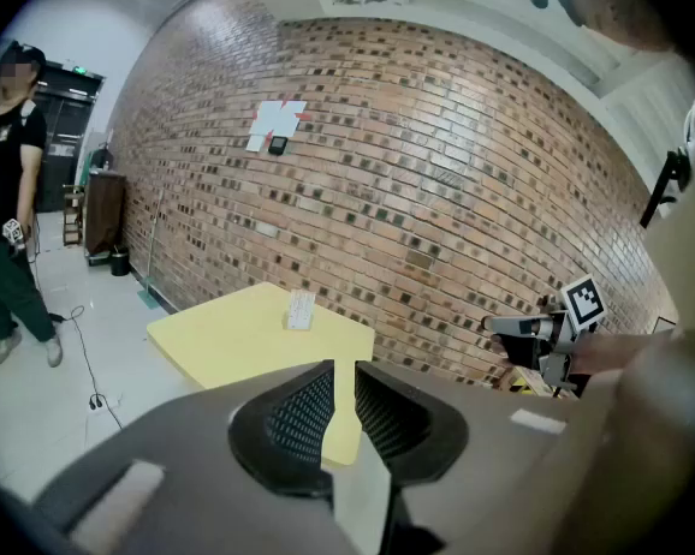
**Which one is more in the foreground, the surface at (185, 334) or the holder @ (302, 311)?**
surface at (185, 334)

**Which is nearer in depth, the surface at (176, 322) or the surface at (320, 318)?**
surface at (176, 322)

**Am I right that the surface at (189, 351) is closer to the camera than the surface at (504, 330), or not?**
nope

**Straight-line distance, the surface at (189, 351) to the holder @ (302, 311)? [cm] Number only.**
36.5

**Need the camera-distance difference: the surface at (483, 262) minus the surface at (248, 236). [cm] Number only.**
-18.4

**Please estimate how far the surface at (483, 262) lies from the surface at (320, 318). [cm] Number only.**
75.1

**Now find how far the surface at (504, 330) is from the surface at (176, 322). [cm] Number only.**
74.9

